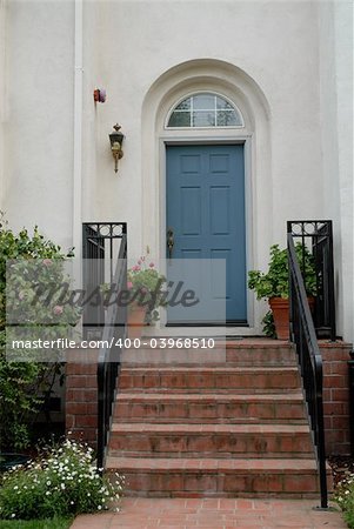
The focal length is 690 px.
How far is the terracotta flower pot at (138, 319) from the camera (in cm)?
689.5
